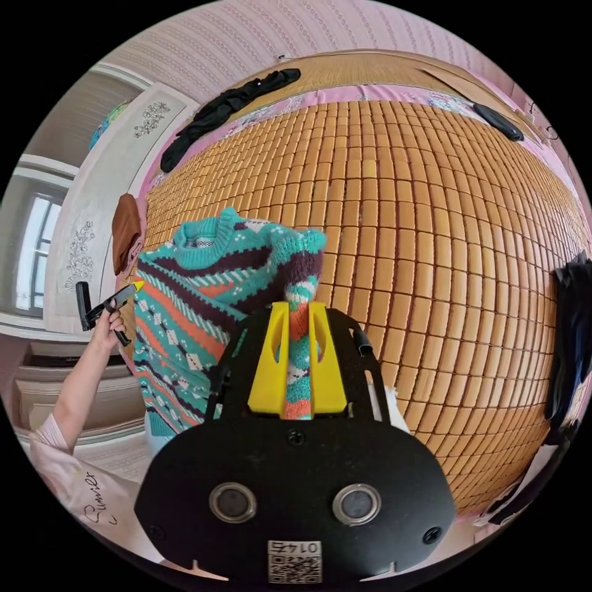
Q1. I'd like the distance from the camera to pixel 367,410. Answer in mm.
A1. 56 millimeters

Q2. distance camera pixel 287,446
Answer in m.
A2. 0.042 meters

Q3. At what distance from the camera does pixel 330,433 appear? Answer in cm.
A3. 4.4 centimeters

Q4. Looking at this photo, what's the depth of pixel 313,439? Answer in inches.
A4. 1.7 inches

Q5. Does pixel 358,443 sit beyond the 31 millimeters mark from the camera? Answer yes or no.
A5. Yes

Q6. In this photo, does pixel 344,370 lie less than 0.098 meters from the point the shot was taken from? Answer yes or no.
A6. Yes

